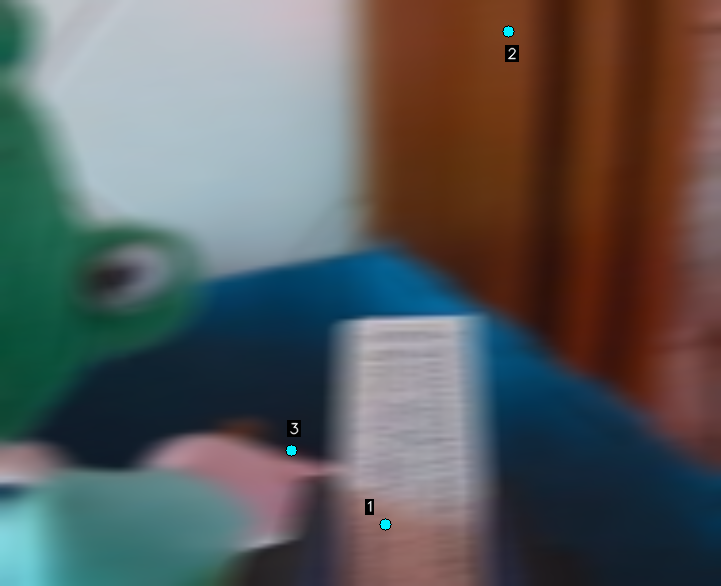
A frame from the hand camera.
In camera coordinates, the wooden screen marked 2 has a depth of sixty-nine centimetres.
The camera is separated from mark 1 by eleven centimetres.
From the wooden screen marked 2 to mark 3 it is fifty-three centimetres.
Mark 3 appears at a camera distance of sixty-six centimetres.
